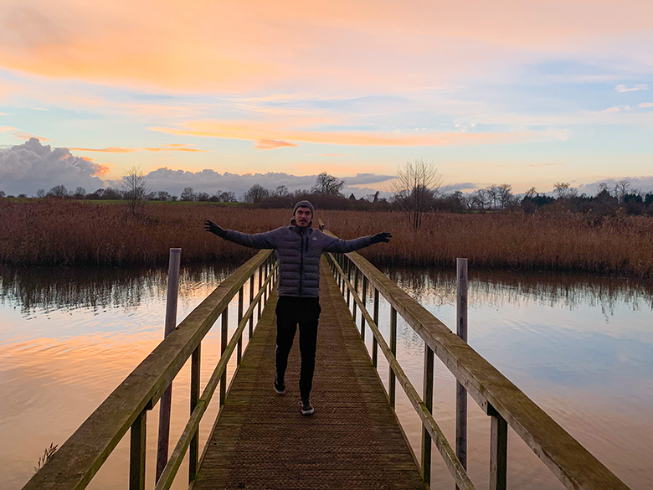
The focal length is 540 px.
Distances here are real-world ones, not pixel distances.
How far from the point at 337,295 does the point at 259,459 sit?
7.44m

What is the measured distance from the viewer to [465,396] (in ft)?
10.4

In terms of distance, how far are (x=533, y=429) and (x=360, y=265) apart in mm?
4847

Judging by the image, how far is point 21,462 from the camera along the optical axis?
16.7ft

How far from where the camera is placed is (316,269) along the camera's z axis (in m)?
4.16

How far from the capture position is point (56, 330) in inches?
388

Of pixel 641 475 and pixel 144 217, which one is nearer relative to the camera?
pixel 641 475

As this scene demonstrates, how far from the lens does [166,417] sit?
10.6 feet

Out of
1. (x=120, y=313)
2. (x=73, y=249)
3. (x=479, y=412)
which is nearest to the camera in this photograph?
(x=479, y=412)

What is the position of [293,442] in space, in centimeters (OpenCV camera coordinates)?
(-24, 140, 381)

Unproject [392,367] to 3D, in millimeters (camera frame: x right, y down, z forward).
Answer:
(536, 998, 4398)

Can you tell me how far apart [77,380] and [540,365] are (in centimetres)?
699

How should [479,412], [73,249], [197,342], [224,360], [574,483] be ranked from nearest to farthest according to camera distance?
[574,483] → [197,342] → [224,360] → [479,412] → [73,249]

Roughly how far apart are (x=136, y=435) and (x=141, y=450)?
0.08 meters

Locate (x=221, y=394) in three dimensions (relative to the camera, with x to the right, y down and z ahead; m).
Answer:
(-0.87, 1.24, 4.46)

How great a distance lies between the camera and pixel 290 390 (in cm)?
496

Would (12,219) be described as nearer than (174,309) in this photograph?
No

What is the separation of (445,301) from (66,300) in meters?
9.03

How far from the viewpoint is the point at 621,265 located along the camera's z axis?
17.5m

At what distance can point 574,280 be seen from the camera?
16700mm

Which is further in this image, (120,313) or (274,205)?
(274,205)

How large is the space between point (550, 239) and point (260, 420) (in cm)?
1679

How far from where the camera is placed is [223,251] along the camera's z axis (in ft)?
61.4
